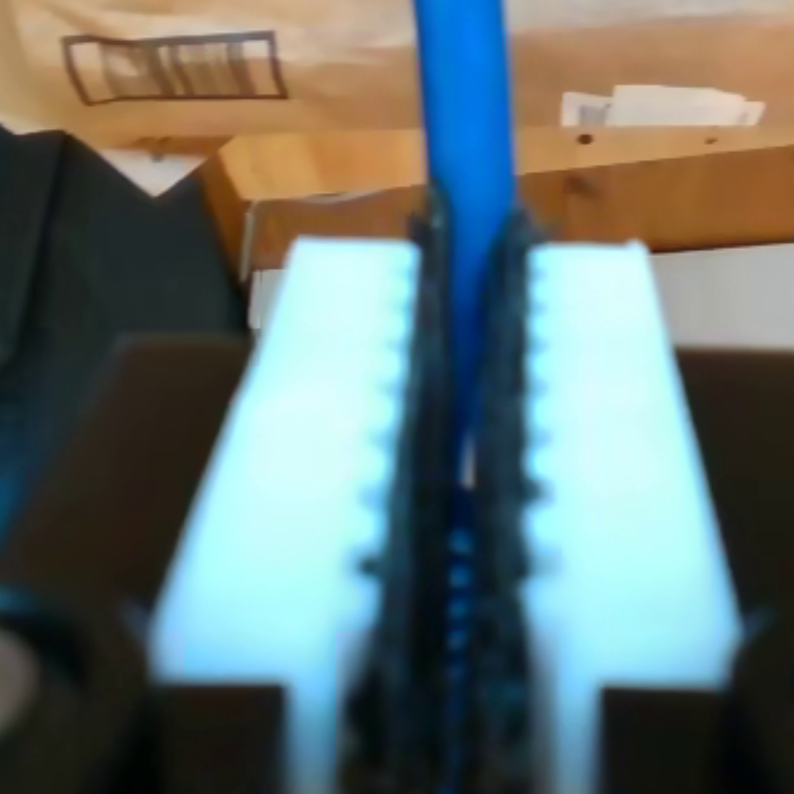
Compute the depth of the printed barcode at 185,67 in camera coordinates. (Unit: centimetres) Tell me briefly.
Maybe 51 centimetres.
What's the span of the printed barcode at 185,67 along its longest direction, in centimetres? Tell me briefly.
I'd guess 7 centimetres.
